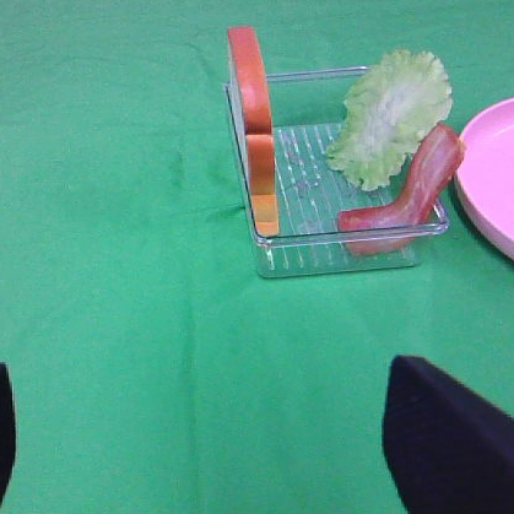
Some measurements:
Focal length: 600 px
Q1. Robot: what's my move to the lettuce in my own frame, on all axes? (Unit: centimetres)
A1. right: 16.8cm, up: 0.9cm and forward: 38.6cm

